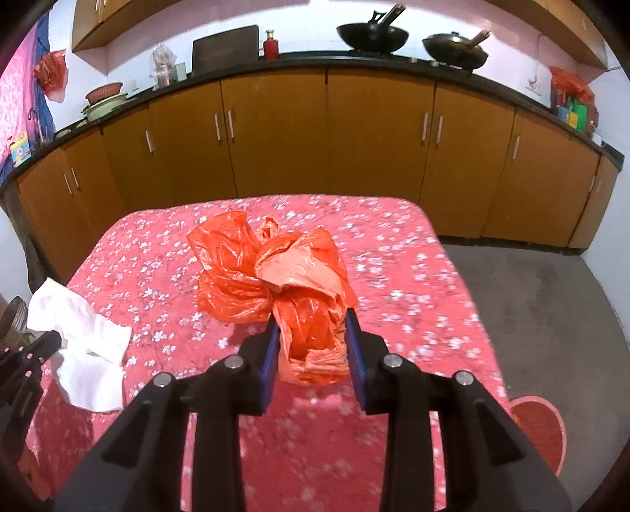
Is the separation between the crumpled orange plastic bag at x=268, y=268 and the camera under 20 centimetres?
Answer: Yes.
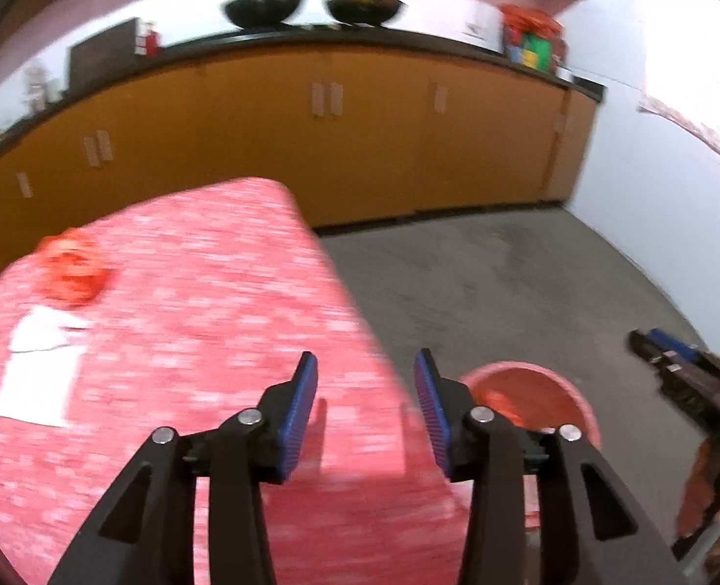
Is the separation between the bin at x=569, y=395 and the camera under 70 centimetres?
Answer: Yes.
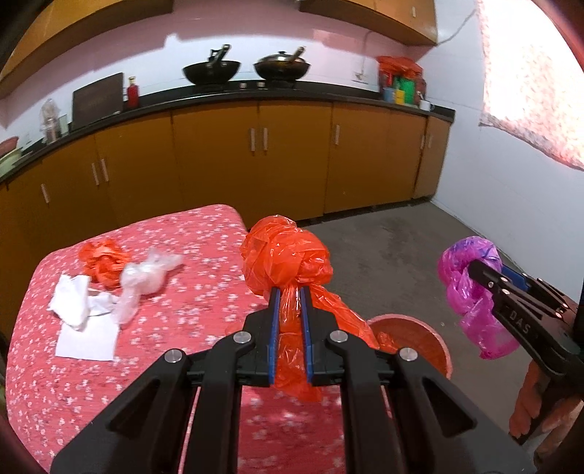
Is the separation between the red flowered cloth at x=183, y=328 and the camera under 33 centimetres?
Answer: Yes.
